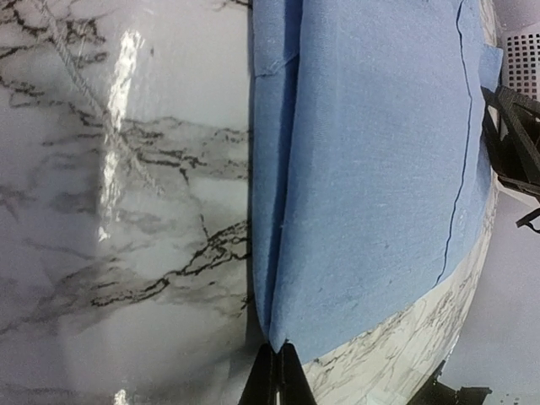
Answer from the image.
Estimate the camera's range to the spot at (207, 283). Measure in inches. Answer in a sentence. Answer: Relative to the camera, the spot at (207, 283) sits at a depth of 3.1 in.
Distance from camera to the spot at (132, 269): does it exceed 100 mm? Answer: No
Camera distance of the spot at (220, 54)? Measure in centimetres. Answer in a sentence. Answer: The spot at (220, 54) lies at roughly 6.5 cm from the camera.
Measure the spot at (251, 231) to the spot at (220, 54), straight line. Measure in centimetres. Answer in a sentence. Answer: The direct distance between the spot at (251, 231) and the spot at (220, 54) works out to 5.1 cm.
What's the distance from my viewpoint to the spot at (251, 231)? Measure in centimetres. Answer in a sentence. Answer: The spot at (251, 231) lies at roughly 8.4 cm from the camera.
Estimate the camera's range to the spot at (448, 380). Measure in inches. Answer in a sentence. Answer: The range from the camera to the spot at (448, 380) is 22.4 in.
